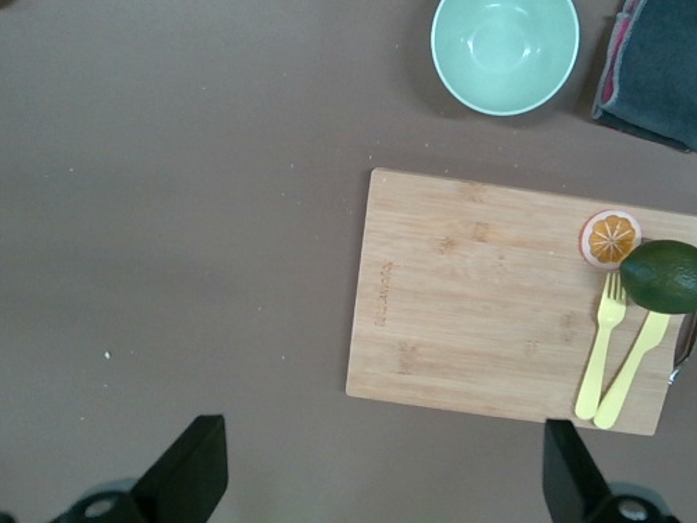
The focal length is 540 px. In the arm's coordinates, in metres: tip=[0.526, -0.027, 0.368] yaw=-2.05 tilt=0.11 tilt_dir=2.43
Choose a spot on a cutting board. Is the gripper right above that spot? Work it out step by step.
Cutting board: at (480, 289)
Spot straight below the gripper: (419, 215)
Gap right in the picture ≈ 0.058 m
Gap up in the picture ≈ -0.075 m
Picture right, in the arm's axes = (cos(yaw), sin(yaw)) = (cos(-2.05), sin(-2.05)) = (-0.461, -0.887)
Picture up, in the arm's axes = (-sin(yaw), cos(yaw)) = (0.887, -0.461)
Move = gap right × picture right + gap up × picture up = 0.058 × (-0.461, -0.887) + (-0.075) × (0.887, -0.461) = (-0.093, -0.017) m
New position = tip + move = (0.526, -0.027) + (-0.093, -0.017) = (0.433, -0.044) m
Length of the move = √((-0.093)² + (-0.017)²) = 0.095 m
Lined up (within 0.02 m)? 0.095 ≥ 0.02, so no
